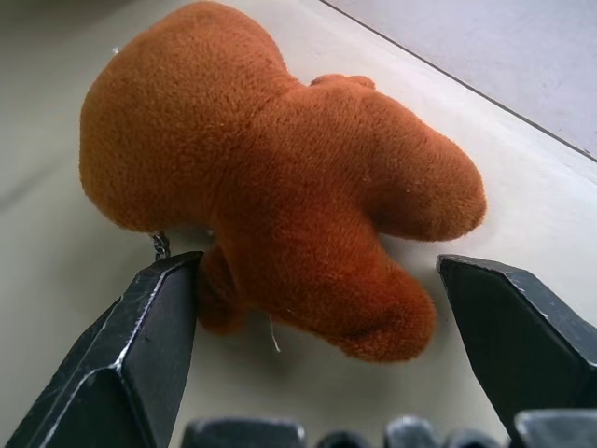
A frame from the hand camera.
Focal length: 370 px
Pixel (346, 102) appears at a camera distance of 9 cm.
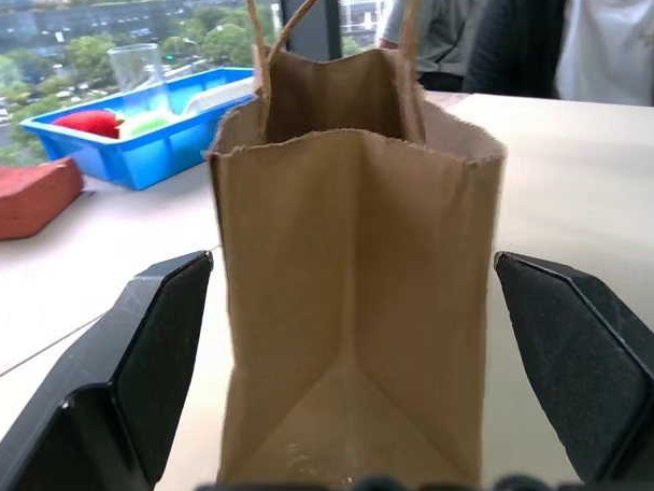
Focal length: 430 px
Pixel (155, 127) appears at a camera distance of 47 cm.
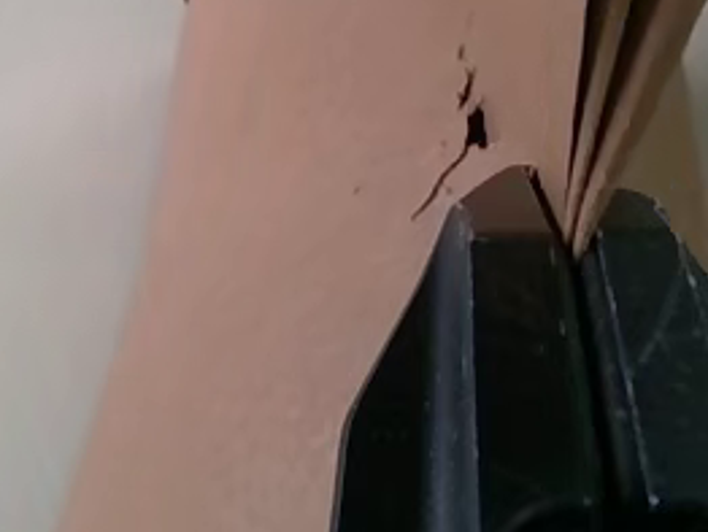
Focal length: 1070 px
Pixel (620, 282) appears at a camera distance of 7 cm.
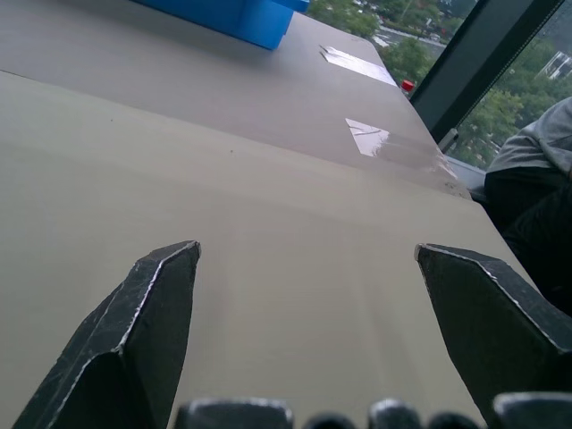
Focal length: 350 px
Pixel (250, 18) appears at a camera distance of 35 cm.
